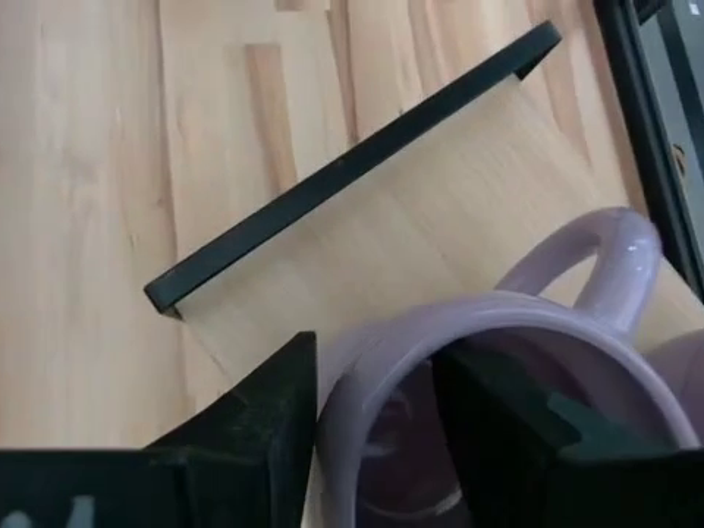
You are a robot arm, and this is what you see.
If the lavender ribbed mug at (389, 475) and the handle at (610, 233) are sorted by x with reverse=True, which ends up last, the lavender ribbed mug at (389, 475) or the handle at (610, 233)?
[A] the lavender ribbed mug [B] the handle
A
Would choosing the handle at (610, 233) be an error if the request was for whichever of the handle at (610, 233) and the lavender ribbed mug at (389, 475) is further left in the image?
[A] yes [B] no
A
